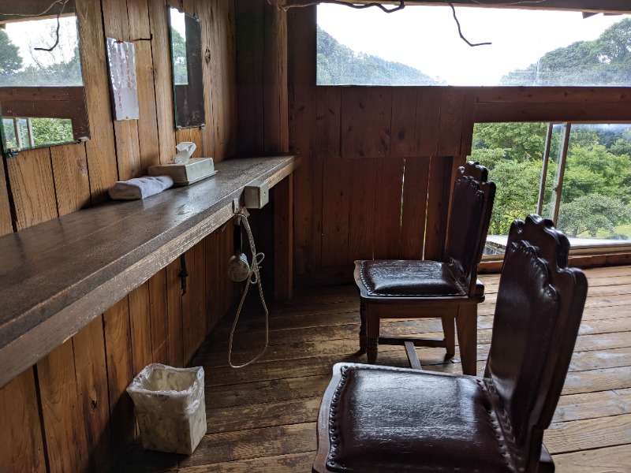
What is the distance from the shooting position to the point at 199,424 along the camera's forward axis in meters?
1.79

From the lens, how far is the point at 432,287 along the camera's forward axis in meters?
2.09

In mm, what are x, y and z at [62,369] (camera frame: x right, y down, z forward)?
(-685, 360, 1344)

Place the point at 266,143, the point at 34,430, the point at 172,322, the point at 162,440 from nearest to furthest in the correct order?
the point at 34,430, the point at 162,440, the point at 172,322, the point at 266,143

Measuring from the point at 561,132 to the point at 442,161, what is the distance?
980mm

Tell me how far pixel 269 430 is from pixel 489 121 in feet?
8.13

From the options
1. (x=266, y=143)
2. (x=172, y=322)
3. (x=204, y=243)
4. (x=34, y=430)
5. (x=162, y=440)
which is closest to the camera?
(x=34, y=430)

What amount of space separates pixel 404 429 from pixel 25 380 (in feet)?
2.99

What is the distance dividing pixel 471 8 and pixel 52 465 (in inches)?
128

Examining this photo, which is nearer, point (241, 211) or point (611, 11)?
point (241, 211)

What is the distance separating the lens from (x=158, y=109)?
5.96 ft

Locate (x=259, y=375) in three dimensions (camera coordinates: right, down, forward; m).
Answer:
(-0.25, 0.63, 2.26)

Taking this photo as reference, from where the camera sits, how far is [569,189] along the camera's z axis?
369 cm

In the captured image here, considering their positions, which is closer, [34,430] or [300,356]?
[34,430]

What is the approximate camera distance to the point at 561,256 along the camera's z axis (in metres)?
1.01

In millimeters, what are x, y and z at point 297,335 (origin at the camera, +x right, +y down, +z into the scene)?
(-95, 532, 2662)

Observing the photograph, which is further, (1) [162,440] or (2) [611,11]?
(2) [611,11]

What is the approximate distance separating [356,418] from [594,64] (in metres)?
3.28

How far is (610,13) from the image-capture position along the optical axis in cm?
334

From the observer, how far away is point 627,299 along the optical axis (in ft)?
10.6

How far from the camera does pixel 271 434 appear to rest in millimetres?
1862

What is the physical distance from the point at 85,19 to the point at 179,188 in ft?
1.92

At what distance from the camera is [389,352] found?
2.50m
